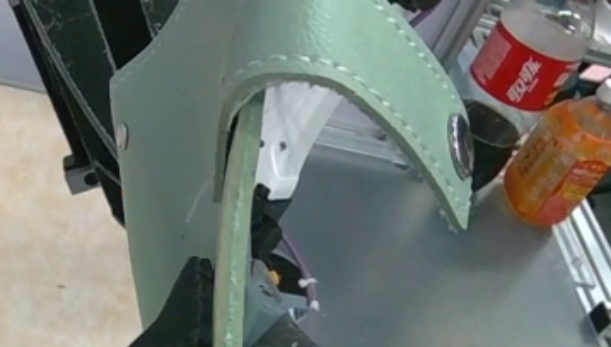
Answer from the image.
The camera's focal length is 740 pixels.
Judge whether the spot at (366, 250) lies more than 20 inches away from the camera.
Yes
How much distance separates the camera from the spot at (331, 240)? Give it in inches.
33.7 inches
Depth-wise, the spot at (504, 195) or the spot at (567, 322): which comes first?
The spot at (567, 322)
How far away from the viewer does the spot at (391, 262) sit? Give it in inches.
34.0 inches
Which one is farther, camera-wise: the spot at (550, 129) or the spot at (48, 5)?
The spot at (550, 129)
